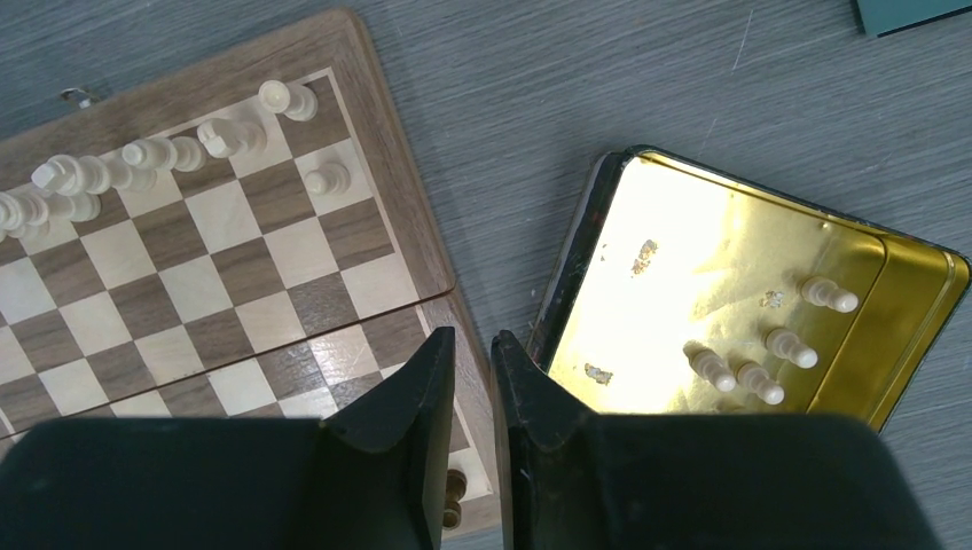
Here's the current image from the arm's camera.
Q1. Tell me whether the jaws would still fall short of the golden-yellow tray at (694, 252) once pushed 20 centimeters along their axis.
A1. No

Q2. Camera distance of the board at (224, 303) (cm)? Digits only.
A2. 26.0

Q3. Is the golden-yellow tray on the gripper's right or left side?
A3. right

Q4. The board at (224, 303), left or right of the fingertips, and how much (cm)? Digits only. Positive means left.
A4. 13.2

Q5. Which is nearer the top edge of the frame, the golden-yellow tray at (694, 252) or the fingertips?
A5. The golden-yellow tray at (694, 252)

